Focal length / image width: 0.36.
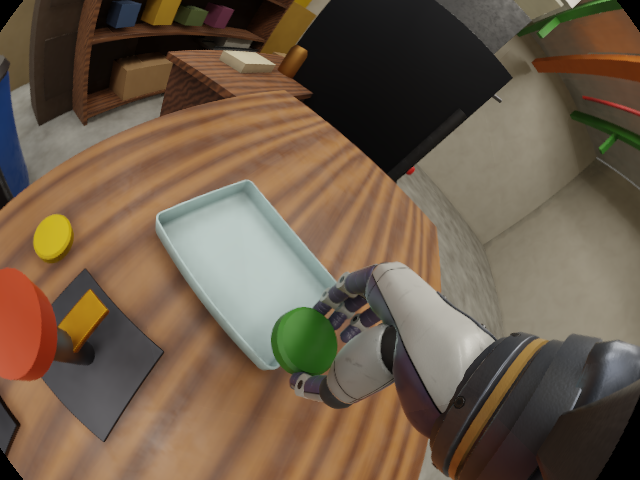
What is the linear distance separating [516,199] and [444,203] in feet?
7.11

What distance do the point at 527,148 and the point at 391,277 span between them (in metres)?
6.01

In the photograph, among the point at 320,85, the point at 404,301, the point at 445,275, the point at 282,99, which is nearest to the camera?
the point at 404,301

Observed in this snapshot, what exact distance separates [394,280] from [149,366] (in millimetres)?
233

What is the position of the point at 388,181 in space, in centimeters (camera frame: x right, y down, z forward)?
(23.7, -20.2, 75.4)

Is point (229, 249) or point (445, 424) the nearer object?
point (445, 424)

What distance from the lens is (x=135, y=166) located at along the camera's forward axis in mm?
253

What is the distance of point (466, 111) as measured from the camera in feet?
3.31

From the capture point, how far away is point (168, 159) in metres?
0.29

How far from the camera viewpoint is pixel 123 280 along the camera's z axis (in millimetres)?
185

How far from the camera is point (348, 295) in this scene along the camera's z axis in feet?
0.59

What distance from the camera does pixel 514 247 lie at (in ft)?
13.80

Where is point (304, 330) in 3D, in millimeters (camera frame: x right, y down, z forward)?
(-12, 72, 174)

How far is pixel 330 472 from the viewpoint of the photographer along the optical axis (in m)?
0.19

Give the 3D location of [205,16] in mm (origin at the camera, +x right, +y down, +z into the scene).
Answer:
(-882, -1722, 1004)

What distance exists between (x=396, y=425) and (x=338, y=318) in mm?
270

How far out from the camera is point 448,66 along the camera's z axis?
890mm

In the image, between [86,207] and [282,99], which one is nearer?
[86,207]

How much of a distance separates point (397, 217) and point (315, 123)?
39.1 cm

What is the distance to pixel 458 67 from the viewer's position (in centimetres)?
86.8

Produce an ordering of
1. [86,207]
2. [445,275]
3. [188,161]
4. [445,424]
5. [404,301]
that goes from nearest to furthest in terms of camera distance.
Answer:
1. [445,424]
2. [404,301]
3. [86,207]
4. [188,161]
5. [445,275]

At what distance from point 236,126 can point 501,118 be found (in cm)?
547.7

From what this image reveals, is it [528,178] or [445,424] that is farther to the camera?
[528,178]
